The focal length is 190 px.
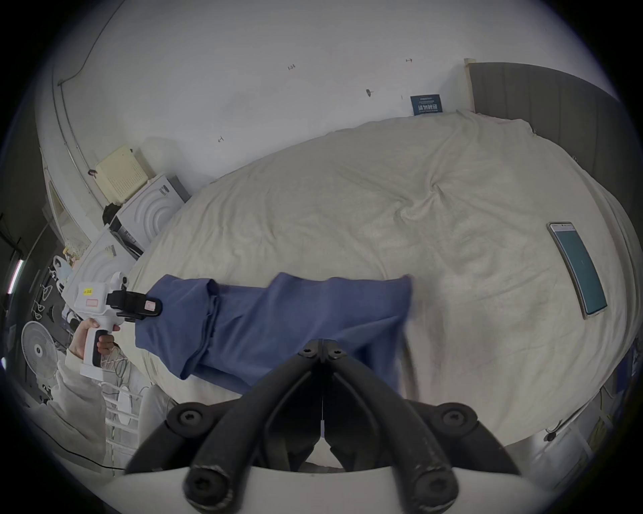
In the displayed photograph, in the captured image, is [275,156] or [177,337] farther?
[275,156]

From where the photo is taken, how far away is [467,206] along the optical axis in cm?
23.6

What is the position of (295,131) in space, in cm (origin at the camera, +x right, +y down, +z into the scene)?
(-15.1, -74.8, 96.4)

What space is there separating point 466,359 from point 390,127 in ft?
2.711

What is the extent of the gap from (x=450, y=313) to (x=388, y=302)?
7.4 centimetres

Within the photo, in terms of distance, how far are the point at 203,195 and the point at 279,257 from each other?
0.992m

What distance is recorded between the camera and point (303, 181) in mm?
490

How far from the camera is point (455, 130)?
0.424 meters

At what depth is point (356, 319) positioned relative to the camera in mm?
164

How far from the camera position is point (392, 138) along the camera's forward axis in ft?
1.706

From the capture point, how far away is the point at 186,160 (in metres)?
1.149

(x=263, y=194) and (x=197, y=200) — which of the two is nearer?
(x=263, y=194)

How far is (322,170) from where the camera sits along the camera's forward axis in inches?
19.68

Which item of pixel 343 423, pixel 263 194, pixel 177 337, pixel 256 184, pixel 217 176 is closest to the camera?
pixel 343 423

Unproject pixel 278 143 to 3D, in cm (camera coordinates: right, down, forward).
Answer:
(-27.0, -71.0, 103.3)

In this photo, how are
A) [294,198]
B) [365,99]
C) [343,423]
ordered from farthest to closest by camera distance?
[365,99] > [294,198] > [343,423]

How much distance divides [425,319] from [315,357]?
0.142 metres

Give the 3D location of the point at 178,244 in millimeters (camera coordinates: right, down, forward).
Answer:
(-541, -49, 588)

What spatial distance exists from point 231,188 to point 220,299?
0.655m

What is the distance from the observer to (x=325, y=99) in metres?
0.807

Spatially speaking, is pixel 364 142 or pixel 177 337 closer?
pixel 177 337

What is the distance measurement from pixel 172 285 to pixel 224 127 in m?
1.180

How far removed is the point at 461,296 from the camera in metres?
0.168
